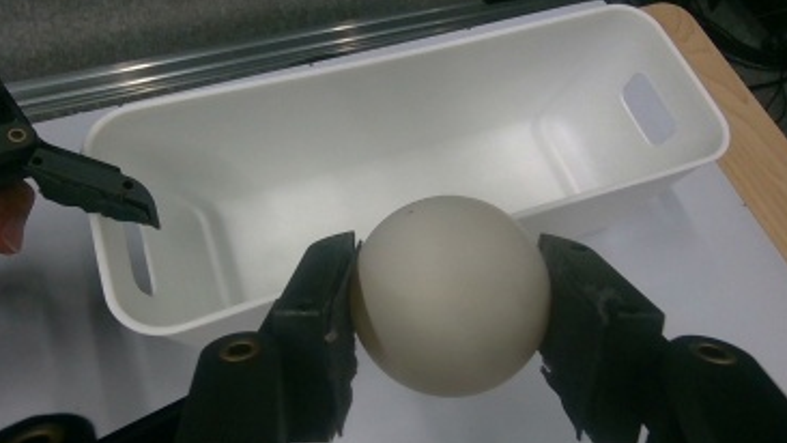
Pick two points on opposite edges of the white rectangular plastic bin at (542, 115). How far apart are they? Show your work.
Actual span ≈ 27.5 cm
Edges: (94, 242), (701, 90)
Span in pixels = √((701 - 94)² + (242 - 90)²) = 626 px
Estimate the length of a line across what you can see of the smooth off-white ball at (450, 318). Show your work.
Actual span ≈ 4.0 cm
Edges: (450, 196), (450, 394)
Span in pixels = 394 - 196 = 198 px
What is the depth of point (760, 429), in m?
0.055
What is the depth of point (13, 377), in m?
0.237
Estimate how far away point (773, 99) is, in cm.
123.1
